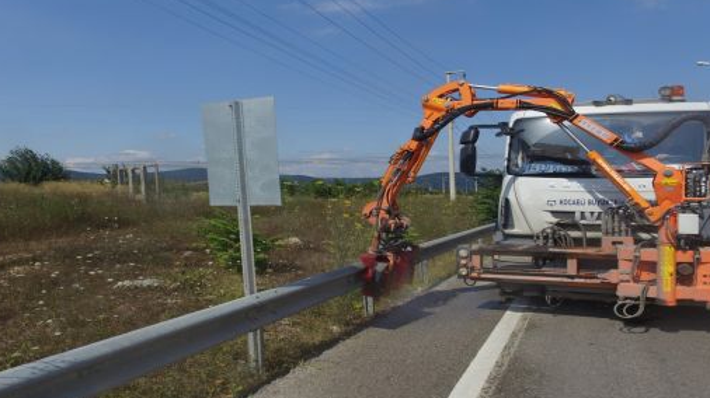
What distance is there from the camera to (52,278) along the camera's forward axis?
350 inches

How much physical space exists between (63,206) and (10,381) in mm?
12233

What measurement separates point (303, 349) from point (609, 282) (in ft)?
9.98

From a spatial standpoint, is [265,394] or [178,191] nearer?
[265,394]

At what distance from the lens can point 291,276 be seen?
10026mm

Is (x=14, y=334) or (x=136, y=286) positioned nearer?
(x=14, y=334)

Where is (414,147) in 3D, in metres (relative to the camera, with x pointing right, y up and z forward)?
(0.70, 0.60, 7.71)

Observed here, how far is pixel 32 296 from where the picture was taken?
7.80 meters

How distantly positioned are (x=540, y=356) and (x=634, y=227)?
2.23 meters

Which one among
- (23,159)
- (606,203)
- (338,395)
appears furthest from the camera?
(23,159)

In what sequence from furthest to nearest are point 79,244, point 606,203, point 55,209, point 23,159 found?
1. point 23,159
2. point 55,209
3. point 79,244
4. point 606,203

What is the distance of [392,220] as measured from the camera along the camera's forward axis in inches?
302

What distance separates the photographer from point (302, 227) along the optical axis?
16.2 meters

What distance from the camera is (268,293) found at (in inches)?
220

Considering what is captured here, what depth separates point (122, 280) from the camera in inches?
354

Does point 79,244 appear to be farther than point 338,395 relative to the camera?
Yes

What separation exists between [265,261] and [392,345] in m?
4.52

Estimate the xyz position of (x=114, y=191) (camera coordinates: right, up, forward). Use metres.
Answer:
(-8.06, 0.26, 22.72)

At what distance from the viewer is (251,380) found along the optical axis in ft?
16.8

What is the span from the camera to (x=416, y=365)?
5.42 metres

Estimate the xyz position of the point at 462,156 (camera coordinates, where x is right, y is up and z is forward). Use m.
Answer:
(1.35, 0.54, 8.31)

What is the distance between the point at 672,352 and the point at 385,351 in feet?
8.26

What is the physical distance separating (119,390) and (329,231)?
10506 mm
